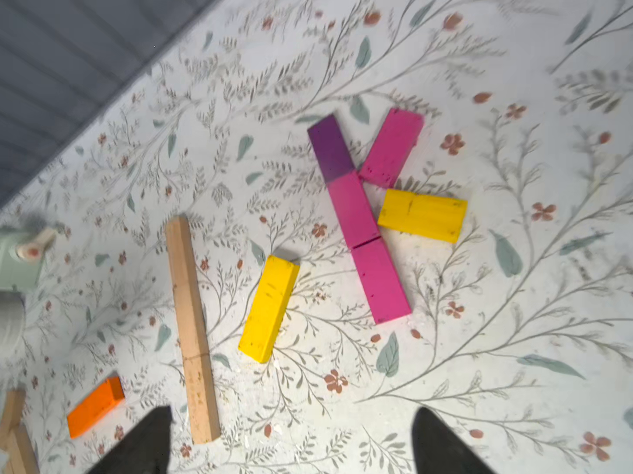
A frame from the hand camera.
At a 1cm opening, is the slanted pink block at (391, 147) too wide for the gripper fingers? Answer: Yes
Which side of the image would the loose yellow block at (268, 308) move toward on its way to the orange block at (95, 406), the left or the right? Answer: left
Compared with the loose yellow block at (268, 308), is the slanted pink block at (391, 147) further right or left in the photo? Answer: right
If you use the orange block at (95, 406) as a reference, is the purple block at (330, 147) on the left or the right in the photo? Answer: right
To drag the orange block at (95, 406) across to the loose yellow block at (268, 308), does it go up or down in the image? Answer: up
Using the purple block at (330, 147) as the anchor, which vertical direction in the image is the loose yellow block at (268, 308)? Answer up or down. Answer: down
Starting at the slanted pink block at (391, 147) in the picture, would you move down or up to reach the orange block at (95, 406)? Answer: down
